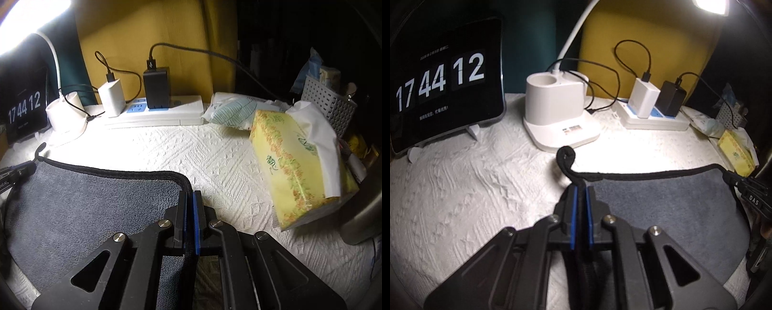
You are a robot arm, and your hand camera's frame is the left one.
- Is the yellow tissue box at (298, 167) more remote from the camera than the grey towel at (91, 198)? Answer yes or no.
- No
- Which is further off, the power strip at (157, 112) or the worktop at (215, 155)? Tell me briefly.
- I think the power strip.
- I need to know: is the black charger at (157, 87) nearer the camera than the spot at (153, 200) is? Answer yes or no.
- No
- From the camera, how far is the spot at (298, 63) in m? Tell me briefly.
- I'd say 0.199 meters.
- Which is closer to where the photo was taken from, the white charger at (112, 98) or the spot at (137, 95)? Tell me briefly.
- The white charger at (112, 98) is closer.
- How far apart, point to point, are the grey towel at (91, 198) and the tissue pack at (234, 109) in m? Tell me briefly.
- The distance is about 0.216 meters.
- Give me the range from the camera to the tissue pack at (234, 109). I need it in m. Tell me briefly.
- It's roughly 0.188 meters from the lens.
